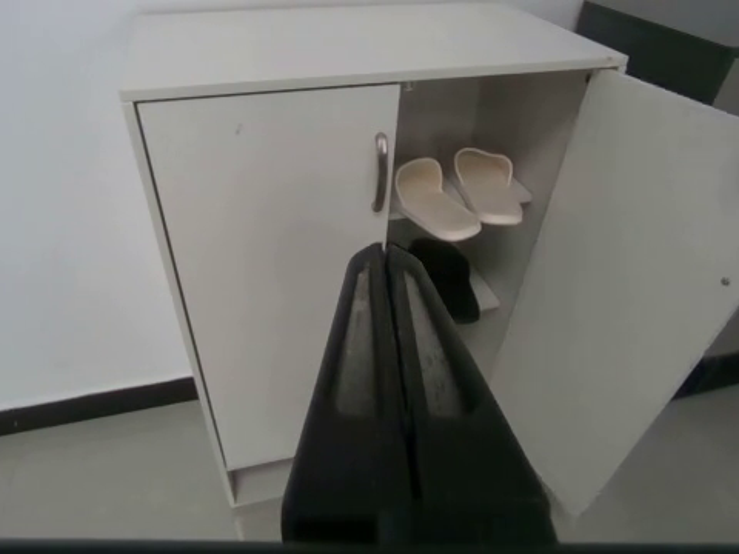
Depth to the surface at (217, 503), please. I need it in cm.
I'd estimate 90.1 cm.
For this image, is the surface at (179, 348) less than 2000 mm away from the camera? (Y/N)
Y
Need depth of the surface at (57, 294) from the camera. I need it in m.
0.807 m from the camera.
